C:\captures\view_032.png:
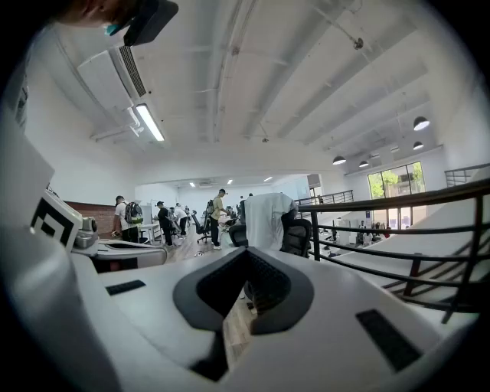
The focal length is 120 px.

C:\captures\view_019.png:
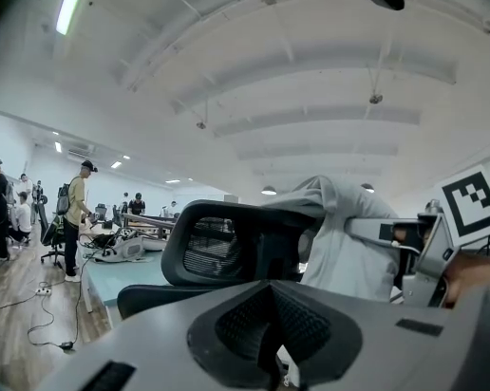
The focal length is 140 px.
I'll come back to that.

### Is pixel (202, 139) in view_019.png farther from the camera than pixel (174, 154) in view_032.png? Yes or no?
yes

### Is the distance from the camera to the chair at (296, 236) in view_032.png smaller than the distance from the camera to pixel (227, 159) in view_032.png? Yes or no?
yes

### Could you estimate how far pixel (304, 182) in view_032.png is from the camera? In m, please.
5.95 m

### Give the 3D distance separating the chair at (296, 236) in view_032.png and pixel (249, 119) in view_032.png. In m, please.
3.63 m

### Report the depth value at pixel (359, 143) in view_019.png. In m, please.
3.21 m

